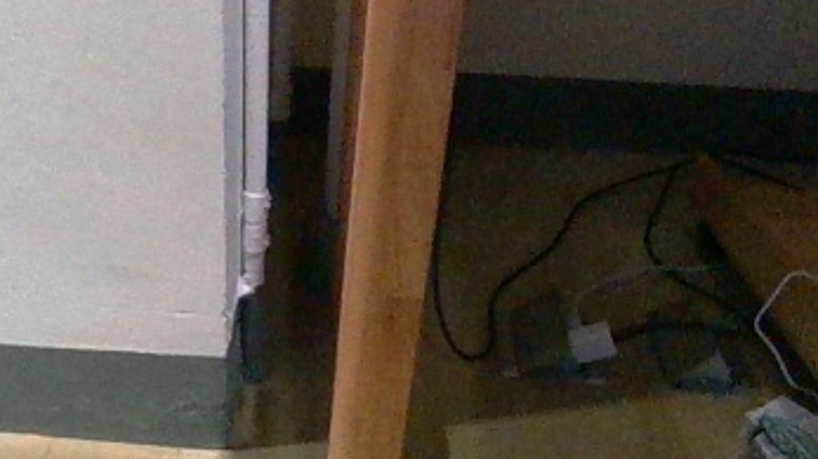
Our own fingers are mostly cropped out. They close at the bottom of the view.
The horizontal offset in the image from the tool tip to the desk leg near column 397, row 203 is 4.5 cm right.
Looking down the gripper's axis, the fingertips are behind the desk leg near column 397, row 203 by 30.1 cm.
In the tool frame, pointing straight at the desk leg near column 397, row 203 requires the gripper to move down.
